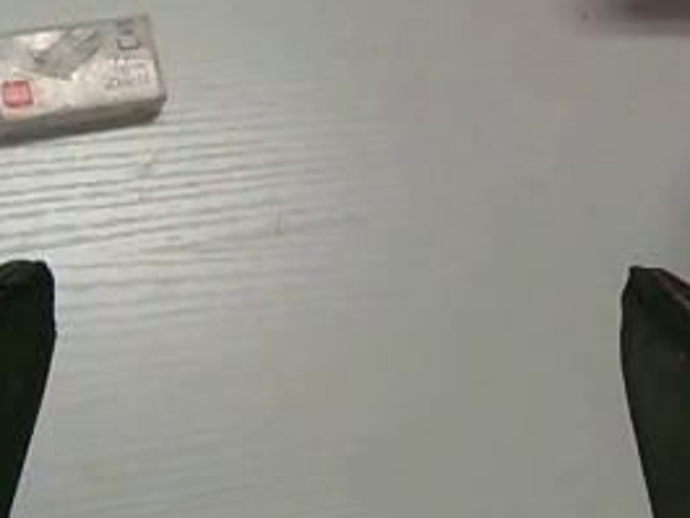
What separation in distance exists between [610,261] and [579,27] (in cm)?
9.7

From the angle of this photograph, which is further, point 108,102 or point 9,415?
point 108,102

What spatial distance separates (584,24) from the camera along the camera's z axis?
409 mm

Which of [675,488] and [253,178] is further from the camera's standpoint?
[253,178]

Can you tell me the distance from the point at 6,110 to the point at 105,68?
0.109 ft

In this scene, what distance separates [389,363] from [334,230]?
49mm

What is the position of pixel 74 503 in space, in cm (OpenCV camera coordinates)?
(-8.0, 7.2, 31.1)

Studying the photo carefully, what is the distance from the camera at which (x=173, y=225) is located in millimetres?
337

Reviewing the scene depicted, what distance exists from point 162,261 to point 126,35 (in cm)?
7.4

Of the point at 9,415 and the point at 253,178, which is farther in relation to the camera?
the point at 253,178

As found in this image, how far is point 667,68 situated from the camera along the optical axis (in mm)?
419

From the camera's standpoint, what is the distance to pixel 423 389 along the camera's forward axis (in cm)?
35.5

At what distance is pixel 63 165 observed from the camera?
32.9cm

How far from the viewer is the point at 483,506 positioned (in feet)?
1.160

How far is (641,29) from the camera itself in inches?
16.46

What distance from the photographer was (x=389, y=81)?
373mm

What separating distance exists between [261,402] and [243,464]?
2.0cm

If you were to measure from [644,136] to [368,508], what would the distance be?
185 millimetres

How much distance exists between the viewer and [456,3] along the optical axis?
1.280 feet

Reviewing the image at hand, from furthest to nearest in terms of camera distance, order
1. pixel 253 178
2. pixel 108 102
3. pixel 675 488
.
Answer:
pixel 253 178 → pixel 108 102 → pixel 675 488

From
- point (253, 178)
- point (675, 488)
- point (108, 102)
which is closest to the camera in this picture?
point (675, 488)

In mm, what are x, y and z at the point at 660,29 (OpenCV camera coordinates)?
(133, -97, 421)

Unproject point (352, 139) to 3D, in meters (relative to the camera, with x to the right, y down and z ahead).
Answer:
(0.003, -0.043, 0.364)
